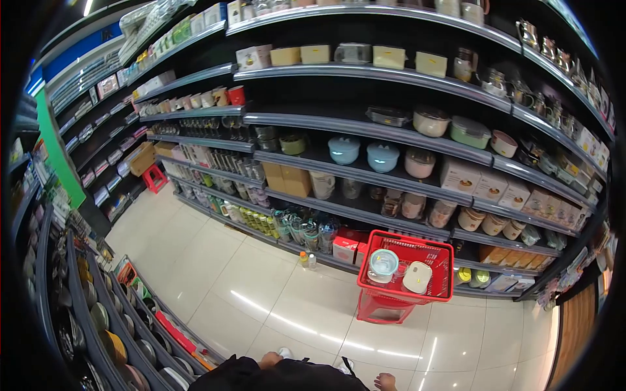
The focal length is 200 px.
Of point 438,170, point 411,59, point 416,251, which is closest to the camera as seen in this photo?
point 411,59

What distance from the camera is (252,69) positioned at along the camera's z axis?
30.57 inches

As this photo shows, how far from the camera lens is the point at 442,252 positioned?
0.911 metres

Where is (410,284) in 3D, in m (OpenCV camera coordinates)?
(0.474, 0.491, 0.854)

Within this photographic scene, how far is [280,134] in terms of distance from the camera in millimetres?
1080

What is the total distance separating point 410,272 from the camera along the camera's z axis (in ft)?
2.961

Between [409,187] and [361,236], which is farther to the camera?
[361,236]

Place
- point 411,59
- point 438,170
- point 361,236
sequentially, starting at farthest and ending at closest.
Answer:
point 361,236 > point 438,170 > point 411,59

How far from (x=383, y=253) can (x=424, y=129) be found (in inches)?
25.86

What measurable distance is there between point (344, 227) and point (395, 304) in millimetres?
711

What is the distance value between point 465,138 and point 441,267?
712mm

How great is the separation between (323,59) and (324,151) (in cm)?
47.3

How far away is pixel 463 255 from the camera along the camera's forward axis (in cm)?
150.0

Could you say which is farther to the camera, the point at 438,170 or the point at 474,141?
the point at 438,170

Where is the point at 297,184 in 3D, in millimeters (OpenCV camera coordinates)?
(-116, -15, 1178)

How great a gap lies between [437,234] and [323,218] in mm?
760

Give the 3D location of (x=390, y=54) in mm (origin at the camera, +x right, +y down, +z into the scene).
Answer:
(259, -473, 564)

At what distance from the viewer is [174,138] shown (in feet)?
4.857

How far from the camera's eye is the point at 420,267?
0.903 m

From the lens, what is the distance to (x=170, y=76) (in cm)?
114.3

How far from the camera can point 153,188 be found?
2.430 m

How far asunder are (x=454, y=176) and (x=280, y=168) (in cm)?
91.0

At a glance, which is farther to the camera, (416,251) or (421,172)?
(416,251)
